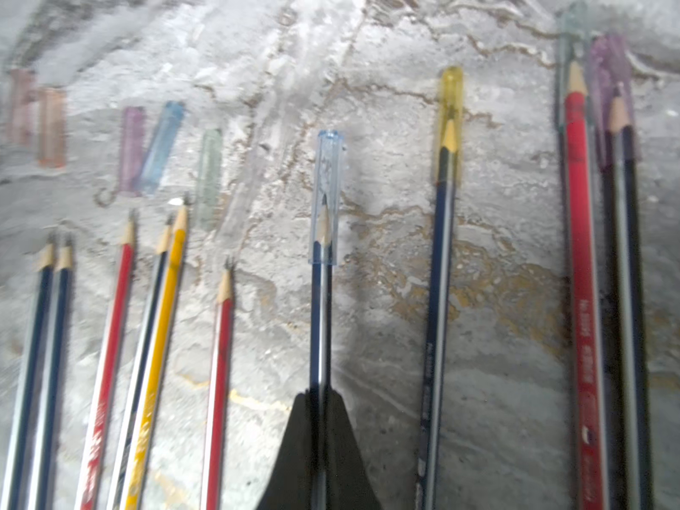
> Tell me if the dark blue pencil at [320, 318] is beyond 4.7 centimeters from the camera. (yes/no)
yes
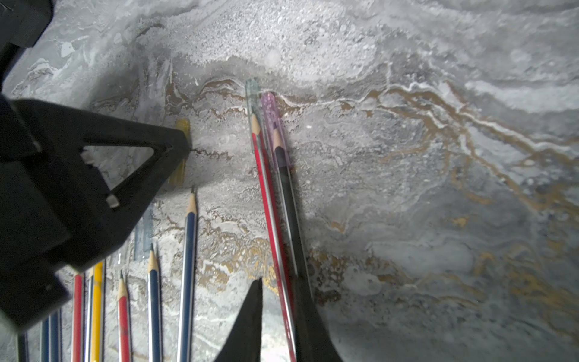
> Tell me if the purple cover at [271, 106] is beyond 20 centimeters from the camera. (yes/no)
no
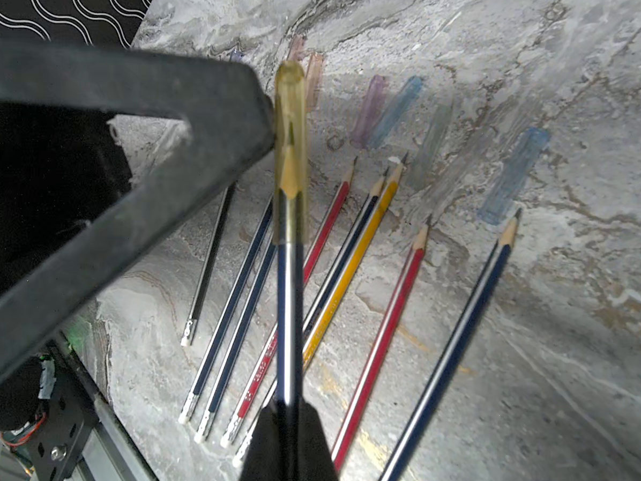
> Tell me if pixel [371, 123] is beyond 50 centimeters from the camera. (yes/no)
no
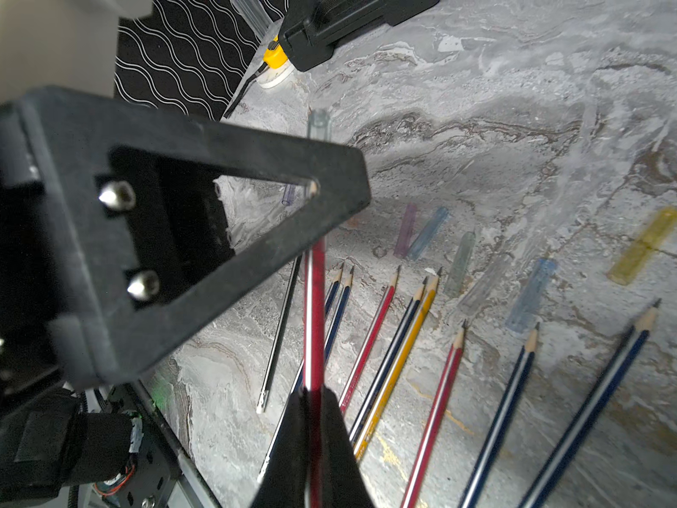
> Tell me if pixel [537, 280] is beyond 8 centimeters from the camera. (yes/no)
yes
